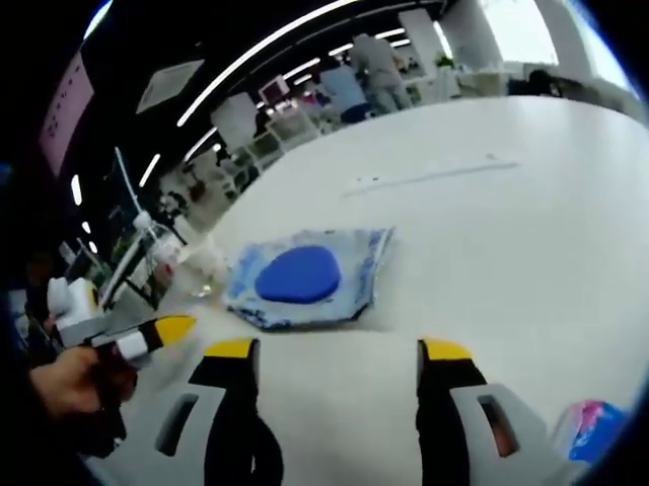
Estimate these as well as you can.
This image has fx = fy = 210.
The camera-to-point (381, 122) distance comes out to 655 millimeters.
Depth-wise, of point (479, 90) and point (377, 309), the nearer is point (377, 309).
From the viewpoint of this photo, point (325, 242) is 251 millimeters away.
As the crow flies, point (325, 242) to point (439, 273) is 134 millimeters.
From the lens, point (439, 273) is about 169 millimeters away.
